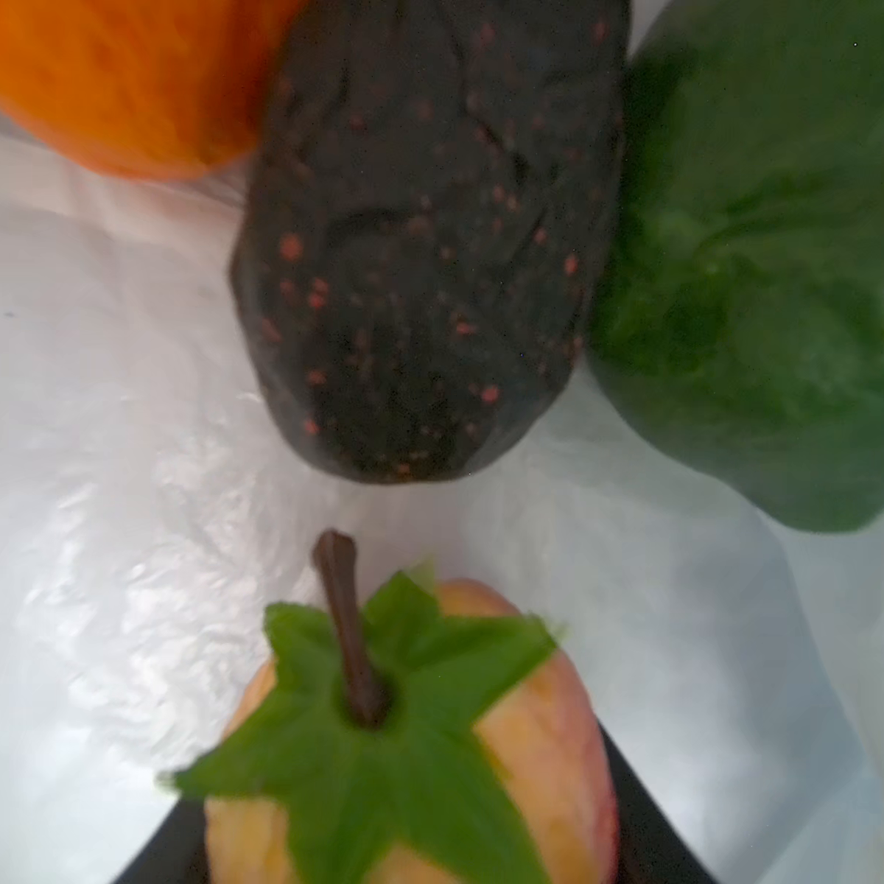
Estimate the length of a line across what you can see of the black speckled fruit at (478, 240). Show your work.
Physical size ≈ 4.5 cm
Endpoints: (242, 228), (608, 247)
Apparent size = √((608 − 242)² + (247 − 228)²) = 366 px
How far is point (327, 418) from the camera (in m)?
0.06
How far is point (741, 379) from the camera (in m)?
0.06
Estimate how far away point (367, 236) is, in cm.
5.3
